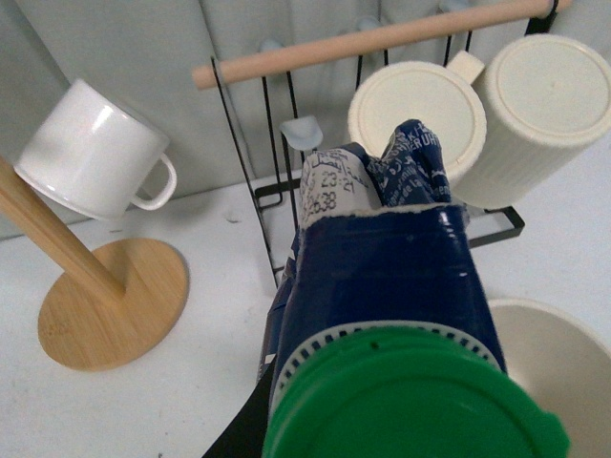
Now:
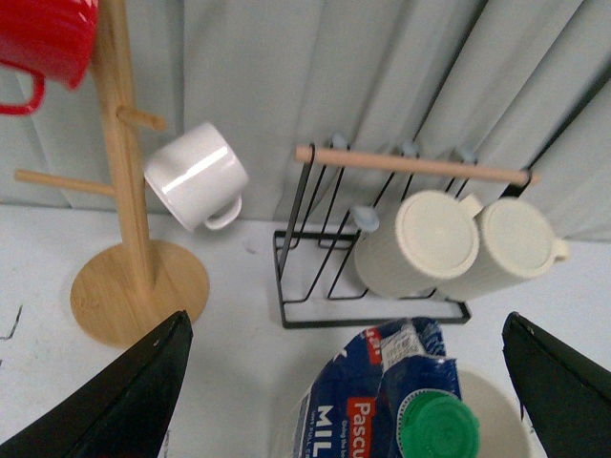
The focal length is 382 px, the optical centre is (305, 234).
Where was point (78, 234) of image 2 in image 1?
[47, 256]
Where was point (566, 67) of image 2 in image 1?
out of view
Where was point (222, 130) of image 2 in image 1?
[123, 86]
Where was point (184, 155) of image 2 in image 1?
[55, 132]
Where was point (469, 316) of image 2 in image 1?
[522, 224]
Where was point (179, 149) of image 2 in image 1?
[49, 127]
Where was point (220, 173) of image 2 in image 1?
[106, 137]
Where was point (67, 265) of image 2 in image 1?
[38, 293]
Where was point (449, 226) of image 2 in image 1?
[432, 105]
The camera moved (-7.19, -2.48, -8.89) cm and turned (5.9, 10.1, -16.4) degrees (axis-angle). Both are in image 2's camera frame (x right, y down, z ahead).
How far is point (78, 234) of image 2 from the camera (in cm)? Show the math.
Match in image 1: (47, 256)
Lens distortion: small
Without the rotation = (47, 256) rotated by (-5.9, -10.1, 16.4) degrees = (-66, 205)
Parallax in x = -66 - 78 = -144 px
Pixels from centre = -66 - 305 = -371 px
Depth = (focal length * move right - pixels from centre * move ahead) / parallax = (382 * (-7.19) - (-371) * (-8.89)) / (-144) = (-2746.58 - 3298.19) / (-144) = -6044.77 / (-144) = 42.0 cm
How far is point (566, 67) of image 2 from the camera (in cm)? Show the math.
Match in image 1: out of view, so can't triangulate
Estimated depth ≈ 34.4 cm
